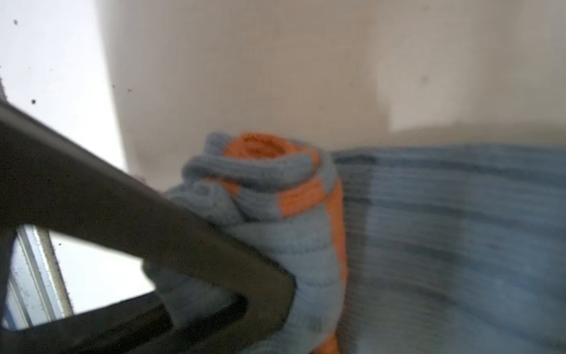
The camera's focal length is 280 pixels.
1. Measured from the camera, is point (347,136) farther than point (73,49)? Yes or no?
No.
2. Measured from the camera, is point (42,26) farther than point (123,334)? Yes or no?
Yes.
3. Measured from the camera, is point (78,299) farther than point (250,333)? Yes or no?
Yes.
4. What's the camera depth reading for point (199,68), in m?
0.090 meters.
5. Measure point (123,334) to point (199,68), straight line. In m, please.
0.074 meters.
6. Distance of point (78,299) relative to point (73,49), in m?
0.129 meters.
